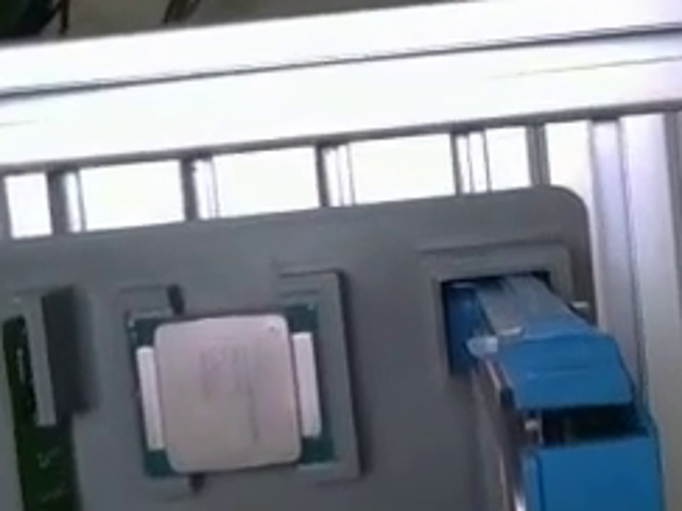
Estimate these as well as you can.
To pick up the square silver processor chip, how wide is it across? Roughly is fine.
approximately 0.04 m
What's the range from the camera to the square silver processor chip? Roughly is fine.
approximately 0.30 m
